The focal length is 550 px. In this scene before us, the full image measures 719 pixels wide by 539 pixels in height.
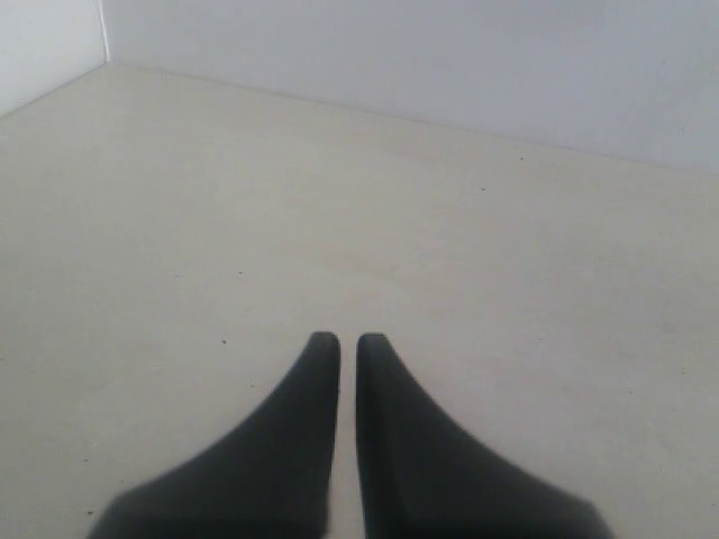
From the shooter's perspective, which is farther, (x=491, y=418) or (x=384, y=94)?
(x=384, y=94)

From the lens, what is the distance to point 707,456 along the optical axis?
0.320 m

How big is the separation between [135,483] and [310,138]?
1.334ft

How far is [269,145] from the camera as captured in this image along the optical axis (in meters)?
0.578

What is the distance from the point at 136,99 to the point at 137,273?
316 millimetres

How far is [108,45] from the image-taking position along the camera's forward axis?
0.703m

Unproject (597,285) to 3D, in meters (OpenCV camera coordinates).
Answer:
(0.189, 0.033, 0.439)

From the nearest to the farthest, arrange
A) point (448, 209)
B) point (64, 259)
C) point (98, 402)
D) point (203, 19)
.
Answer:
point (98, 402) → point (64, 259) → point (448, 209) → point (203, 19)

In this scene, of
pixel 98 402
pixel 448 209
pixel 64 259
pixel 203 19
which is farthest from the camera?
pixel 203 19

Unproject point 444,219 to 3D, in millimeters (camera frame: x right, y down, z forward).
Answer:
(78, -22, 496)

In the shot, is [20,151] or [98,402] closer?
[98,402]

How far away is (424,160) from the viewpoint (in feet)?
1.927

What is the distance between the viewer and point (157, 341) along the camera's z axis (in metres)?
0.348

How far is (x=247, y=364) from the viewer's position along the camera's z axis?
34.1 centimetres

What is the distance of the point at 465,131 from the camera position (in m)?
0.657

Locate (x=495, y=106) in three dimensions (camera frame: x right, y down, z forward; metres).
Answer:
(0.159, -0.159, 0.636)

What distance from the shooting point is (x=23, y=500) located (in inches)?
10.32

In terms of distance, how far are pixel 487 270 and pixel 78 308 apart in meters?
0.297

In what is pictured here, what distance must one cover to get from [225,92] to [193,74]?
5.7cm

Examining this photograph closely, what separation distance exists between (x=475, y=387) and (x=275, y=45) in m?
0.479

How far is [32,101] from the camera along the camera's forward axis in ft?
1.979

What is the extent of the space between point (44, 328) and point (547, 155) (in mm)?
517

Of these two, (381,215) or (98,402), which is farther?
(381,215)
